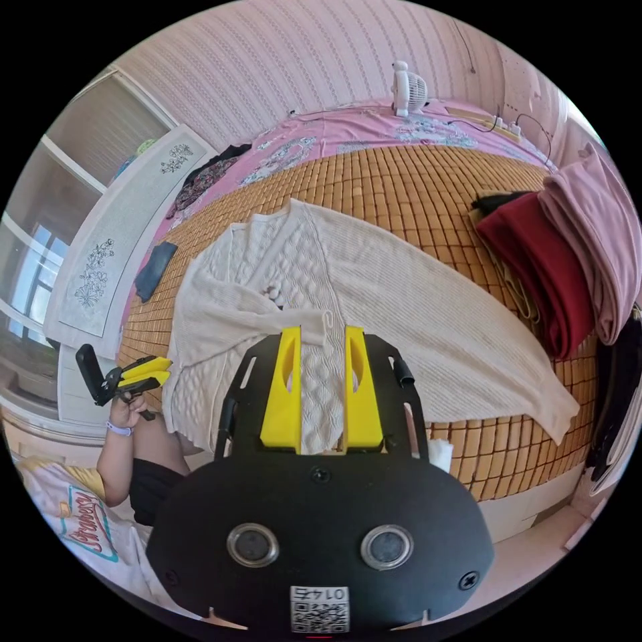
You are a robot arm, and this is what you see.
* **nearer to lens (the spot at [176, 242] / the spot at [293, 417]):** The spot at [293, 417].
* **the spot at [208, 411] depth estimate:** 0.29 m.
* **sensor-to-spot at [319, 186] distance:** 0.39 m.
* **which nearer the spot at [199, 290] or the spot at [313, 297]:** The spot at [313, 297].
* **camera-to-spot at [199, 321] distance:** 0.36 m.
* **line length the spot at [313, 297] to the spot at [199, 290]:** 0.32 m.
